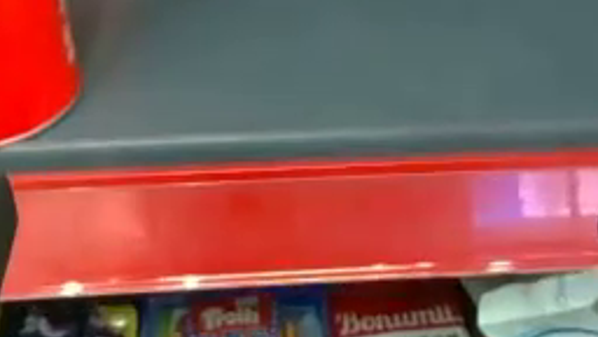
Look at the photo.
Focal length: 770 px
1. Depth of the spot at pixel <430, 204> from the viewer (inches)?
About 9.6 in
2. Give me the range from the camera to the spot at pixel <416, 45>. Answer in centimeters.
About 28.7 cm
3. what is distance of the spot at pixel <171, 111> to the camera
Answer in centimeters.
About 25.1 cm
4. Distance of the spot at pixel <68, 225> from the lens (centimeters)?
About 23.3 cm
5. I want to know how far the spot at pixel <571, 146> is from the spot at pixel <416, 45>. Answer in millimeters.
About 68 mm
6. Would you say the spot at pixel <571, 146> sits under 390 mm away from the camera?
Yes
